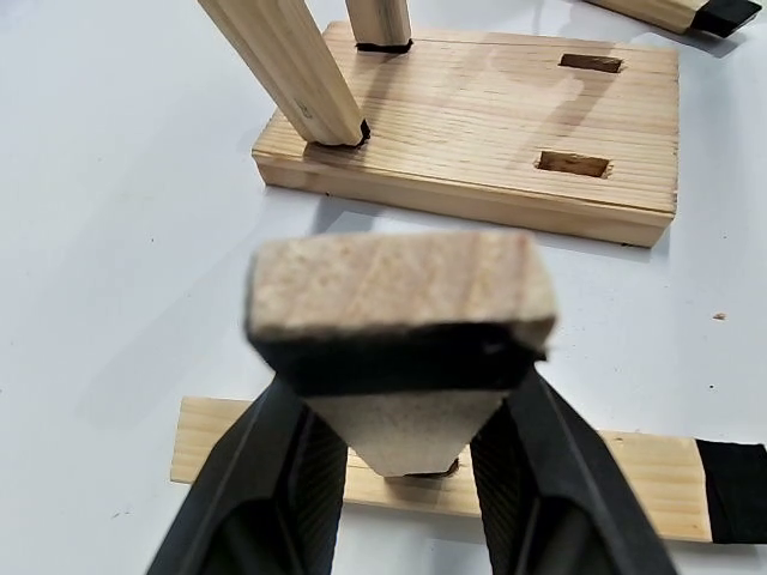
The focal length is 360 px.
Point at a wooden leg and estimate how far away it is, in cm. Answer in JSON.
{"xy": [276, 36], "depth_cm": 15.0}
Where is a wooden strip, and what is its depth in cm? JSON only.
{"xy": [662, 467], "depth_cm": 14.1}
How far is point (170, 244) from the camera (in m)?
0.223
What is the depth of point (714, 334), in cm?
16.7
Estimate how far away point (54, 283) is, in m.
0.221
